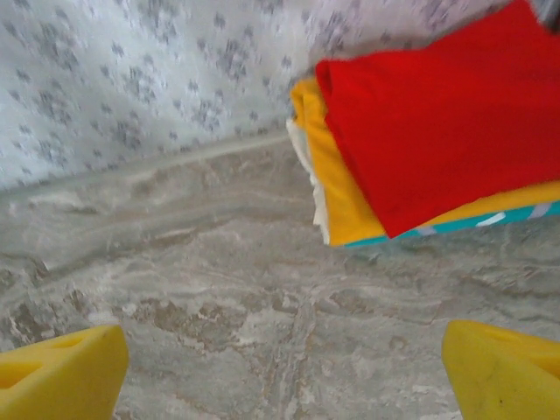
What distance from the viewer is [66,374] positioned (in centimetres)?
7.0

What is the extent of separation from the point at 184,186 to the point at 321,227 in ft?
0.622

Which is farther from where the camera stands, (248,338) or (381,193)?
(248,338)

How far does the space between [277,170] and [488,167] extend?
22.3cm

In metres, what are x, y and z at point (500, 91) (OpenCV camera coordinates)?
(0.204, -0.111, 0.316)

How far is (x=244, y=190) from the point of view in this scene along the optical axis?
1.346 ft

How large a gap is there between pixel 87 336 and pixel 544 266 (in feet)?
1.141

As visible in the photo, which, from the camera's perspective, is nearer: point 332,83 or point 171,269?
point 332,83

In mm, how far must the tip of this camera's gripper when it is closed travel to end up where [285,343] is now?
227

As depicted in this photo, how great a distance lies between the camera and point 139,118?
1.448 feet

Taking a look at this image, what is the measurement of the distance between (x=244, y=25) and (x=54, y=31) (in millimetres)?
193

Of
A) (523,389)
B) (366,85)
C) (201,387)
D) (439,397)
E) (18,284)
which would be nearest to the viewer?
(523,389)

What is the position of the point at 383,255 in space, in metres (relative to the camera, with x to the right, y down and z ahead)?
(0.099, 0.044, 0.330)

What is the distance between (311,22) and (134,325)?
1.203 ft

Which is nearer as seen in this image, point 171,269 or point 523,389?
point 523,389

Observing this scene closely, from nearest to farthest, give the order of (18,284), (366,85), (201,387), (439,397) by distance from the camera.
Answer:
(439,397)
(201,387)
(366,85)
(18,284)

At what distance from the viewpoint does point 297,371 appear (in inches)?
11.41

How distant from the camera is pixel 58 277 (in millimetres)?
397

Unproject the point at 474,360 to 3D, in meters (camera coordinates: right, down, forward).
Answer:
(0.046, 0.036, 0.081)

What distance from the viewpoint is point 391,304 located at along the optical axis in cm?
30.3

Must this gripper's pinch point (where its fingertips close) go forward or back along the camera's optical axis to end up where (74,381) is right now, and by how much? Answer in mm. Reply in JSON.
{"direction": "back", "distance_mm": 20}

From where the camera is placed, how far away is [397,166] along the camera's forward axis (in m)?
0.295

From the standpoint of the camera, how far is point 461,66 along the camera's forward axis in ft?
1.106

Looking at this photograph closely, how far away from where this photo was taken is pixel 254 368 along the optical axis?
0.978ft

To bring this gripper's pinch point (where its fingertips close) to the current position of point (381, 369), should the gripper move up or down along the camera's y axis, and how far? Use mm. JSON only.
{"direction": "down", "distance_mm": 95}

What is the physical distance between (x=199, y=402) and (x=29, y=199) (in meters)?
0.392

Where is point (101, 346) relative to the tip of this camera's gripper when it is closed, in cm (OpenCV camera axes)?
(-4.5, -0.2, -1.0)
